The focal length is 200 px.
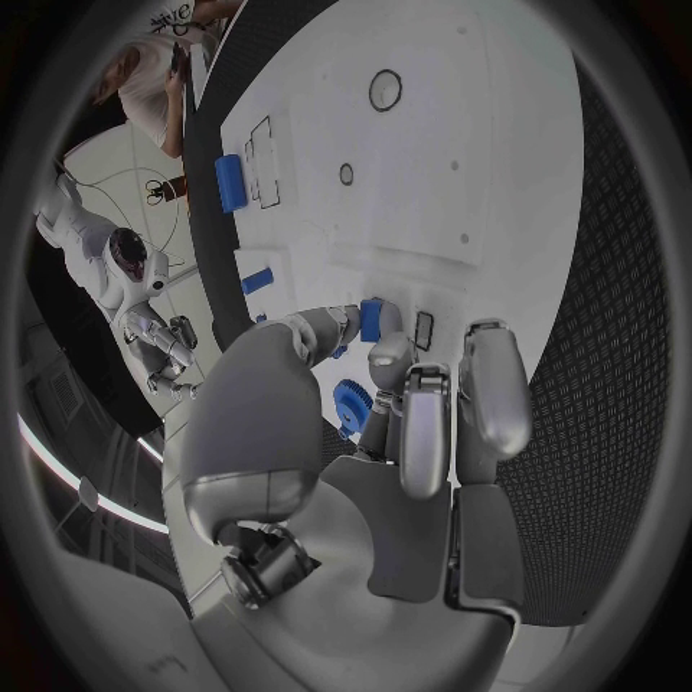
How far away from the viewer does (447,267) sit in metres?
0.10

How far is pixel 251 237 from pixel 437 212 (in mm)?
244

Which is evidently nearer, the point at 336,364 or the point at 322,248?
the point at 322,248

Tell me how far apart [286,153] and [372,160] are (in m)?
0.09

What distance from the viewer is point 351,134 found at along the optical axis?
0.10m

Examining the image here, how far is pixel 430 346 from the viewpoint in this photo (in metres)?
0.13

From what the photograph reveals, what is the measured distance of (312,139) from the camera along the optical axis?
0.387 ft

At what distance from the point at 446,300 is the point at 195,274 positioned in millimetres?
1685

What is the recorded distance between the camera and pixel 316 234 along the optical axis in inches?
6.20

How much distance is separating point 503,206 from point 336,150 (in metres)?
0.11

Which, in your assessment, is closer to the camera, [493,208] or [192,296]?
[493,208]

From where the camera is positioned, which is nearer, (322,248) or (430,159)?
(430,159)

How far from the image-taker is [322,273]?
0.562ft

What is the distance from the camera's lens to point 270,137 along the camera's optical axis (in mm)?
130

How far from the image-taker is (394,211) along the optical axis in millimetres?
105

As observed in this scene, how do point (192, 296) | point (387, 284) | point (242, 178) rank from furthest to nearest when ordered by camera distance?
point (192, 296) > point (242, 178) > point (387, 284)

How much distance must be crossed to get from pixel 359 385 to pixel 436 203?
5.82 inches

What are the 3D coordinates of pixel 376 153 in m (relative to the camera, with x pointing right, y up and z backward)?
(0.016, 0.092, -0.095)

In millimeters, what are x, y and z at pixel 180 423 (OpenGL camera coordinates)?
(-1906, -685, -1678)

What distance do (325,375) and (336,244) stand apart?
12.8cm

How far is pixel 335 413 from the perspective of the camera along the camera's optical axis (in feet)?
0.85

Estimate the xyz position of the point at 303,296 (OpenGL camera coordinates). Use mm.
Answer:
(-49, 44, -204)

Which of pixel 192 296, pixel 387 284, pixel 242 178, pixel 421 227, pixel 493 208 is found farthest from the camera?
pixel 192 296
